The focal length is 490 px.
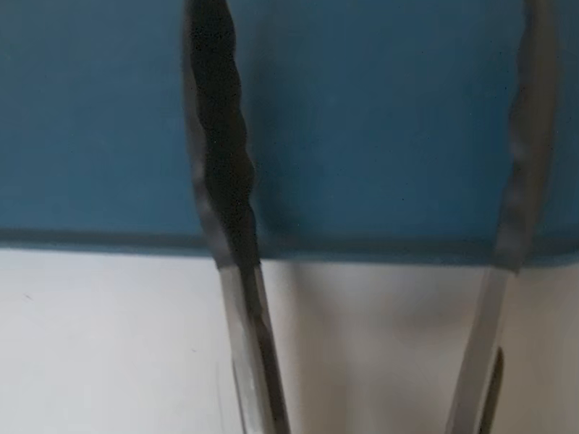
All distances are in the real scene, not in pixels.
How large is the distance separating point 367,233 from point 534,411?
68 millimetres

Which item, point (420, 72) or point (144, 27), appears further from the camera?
point (144, 27)

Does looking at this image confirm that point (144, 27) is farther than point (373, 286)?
Yes

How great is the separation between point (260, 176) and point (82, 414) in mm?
101

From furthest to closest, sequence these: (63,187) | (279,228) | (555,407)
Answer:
(63,187) > (279,228) > (555,407)

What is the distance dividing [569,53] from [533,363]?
0.090 meters

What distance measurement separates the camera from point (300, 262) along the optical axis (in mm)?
156

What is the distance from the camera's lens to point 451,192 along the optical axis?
5.90 inches

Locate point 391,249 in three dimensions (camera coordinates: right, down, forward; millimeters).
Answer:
(32, 10, 151)

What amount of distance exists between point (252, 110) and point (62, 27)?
9.8cm

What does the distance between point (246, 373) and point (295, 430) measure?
3.1cm

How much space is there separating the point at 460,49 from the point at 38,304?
0.175 metres

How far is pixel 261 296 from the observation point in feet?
0.469

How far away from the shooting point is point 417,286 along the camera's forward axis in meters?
0.149

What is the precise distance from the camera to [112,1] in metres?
0.211

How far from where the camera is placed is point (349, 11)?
0.580 ft

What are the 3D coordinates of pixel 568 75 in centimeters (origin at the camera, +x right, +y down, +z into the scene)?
(8.6, -4.0, 15.0)

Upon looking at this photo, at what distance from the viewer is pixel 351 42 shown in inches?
6.82

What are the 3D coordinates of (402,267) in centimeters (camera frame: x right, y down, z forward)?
(3.6, 1.5, 15.2)

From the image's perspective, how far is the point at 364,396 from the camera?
0.145m

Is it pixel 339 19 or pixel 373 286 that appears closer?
pixel 373 286

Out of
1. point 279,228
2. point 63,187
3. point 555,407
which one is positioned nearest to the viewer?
point 555,407

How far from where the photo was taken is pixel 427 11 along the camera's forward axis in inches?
6.62
